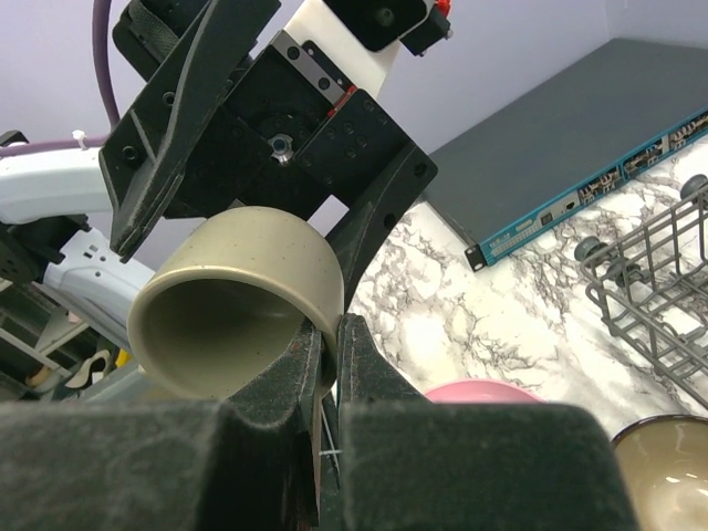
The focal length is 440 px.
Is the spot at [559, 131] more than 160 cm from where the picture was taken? no
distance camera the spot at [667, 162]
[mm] approximately 568 mm
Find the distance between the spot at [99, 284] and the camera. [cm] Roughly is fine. approximately 45 cm
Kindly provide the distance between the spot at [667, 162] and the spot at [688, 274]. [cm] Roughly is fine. approximately 21 cm
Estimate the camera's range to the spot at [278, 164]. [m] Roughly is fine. approximately 0.22 m
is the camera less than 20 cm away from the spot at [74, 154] no
